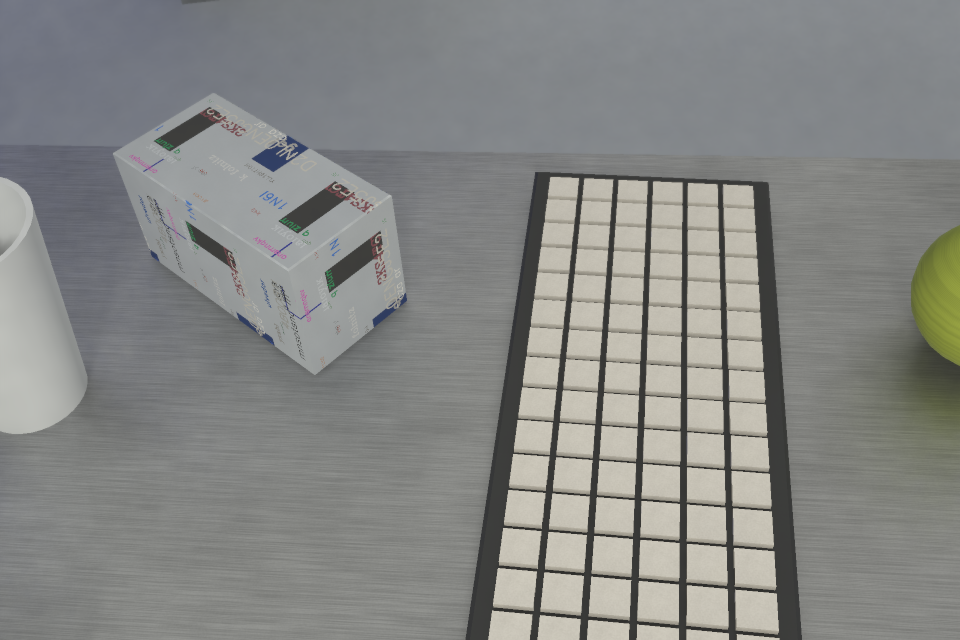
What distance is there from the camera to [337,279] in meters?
0.514

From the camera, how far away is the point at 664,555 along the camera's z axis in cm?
44.1

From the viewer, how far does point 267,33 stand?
2247 mm

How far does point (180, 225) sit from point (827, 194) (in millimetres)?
353

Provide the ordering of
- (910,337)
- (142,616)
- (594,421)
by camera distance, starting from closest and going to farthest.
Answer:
(142,616) < (594,421) < (910,337)

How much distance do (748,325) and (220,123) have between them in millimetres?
286

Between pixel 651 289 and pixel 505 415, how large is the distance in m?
0.105

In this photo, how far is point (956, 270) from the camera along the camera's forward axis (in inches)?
19.07

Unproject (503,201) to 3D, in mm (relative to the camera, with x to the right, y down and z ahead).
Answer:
(13, -68, 619)

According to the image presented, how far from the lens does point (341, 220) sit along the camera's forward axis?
50.4 centimetres

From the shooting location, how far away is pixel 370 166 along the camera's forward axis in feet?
2.122

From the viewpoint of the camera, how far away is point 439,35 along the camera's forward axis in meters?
2.209

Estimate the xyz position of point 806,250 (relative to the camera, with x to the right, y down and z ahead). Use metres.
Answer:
(0.175, -0.037, 0.580)

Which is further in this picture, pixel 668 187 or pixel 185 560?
pixel 668 187

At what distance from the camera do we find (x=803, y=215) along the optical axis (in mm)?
599

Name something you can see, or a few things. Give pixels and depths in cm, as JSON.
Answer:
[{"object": "box", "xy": [266, 228], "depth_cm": 50.3}]

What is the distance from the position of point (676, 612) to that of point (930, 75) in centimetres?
187.3
